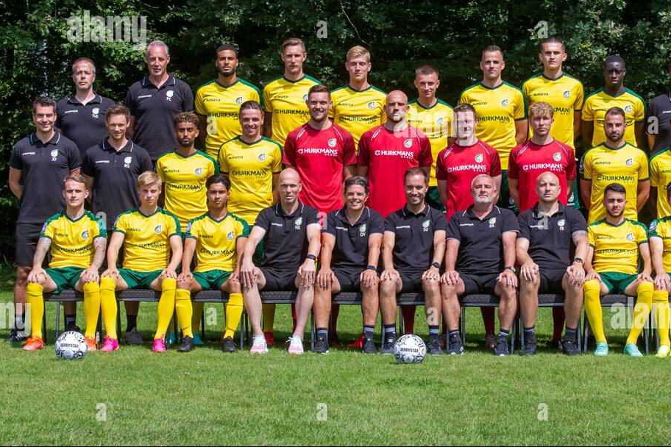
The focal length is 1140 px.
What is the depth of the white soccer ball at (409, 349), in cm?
827.3
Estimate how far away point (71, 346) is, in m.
8.484
